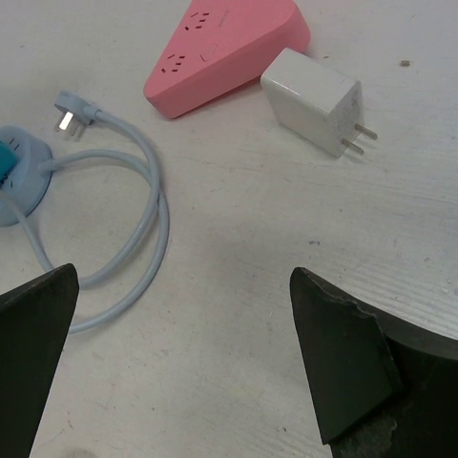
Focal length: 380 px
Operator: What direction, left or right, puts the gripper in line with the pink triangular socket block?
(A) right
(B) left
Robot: A
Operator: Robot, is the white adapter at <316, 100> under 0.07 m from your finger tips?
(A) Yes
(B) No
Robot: B
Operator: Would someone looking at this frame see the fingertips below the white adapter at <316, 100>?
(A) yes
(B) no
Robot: A
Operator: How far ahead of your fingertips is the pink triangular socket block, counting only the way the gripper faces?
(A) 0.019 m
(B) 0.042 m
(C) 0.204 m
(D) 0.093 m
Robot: C
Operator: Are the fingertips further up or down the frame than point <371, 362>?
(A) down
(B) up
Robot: B
